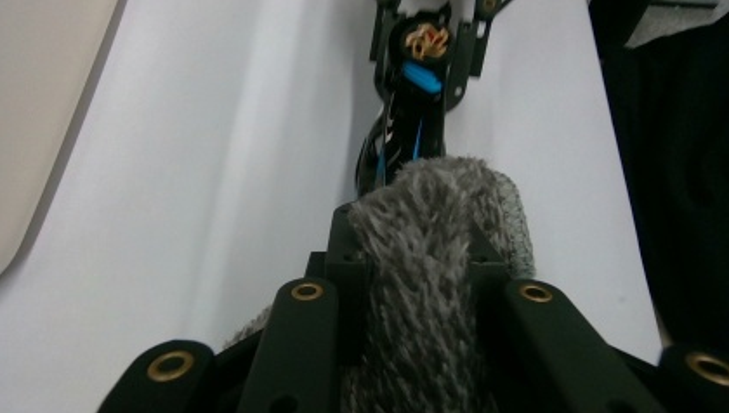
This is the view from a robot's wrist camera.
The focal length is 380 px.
Estimate the distance between the camera and the point at column 618, row 231.
Answer: The camera is 18.7 cm from the point at column 618, row 231.
Depth reading at the point at column 144, row 37?
Answer: That's 23.3 cm.
How far is the point at column 238, row 354 from me, looking through this camera?
Answer: Its depth is about 6.9 cm.
Find the difference in distance from the camera, the point at column 169, row 21 versus the point at column 594, row 160.
Answer: Approximately 3.7 cm.
